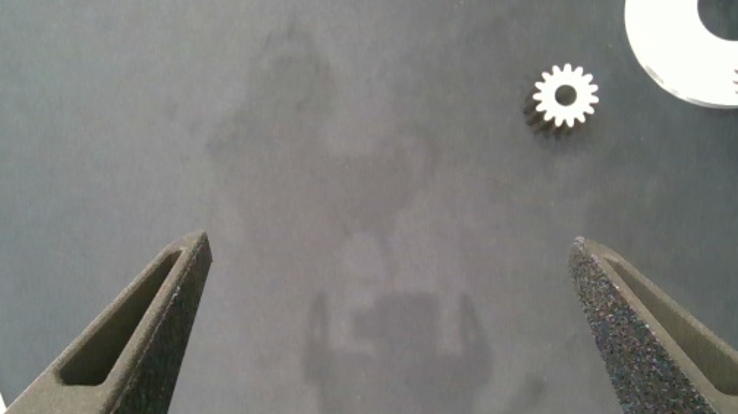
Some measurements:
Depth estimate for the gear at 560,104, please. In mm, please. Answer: It's 330 millimetres away.
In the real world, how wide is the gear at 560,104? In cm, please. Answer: I'd say 4.3 centimetres.
